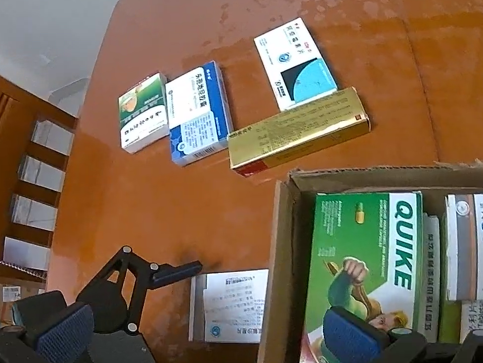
Would turning the camera right reduce the error in centring the gold box at (322, 123)?
yes
If a pan meant to centre the cardboard carton at (445, 181) went the wrong way, which edge of the view would the cardboard carton at (445, 181) drift toward, right or left?
right
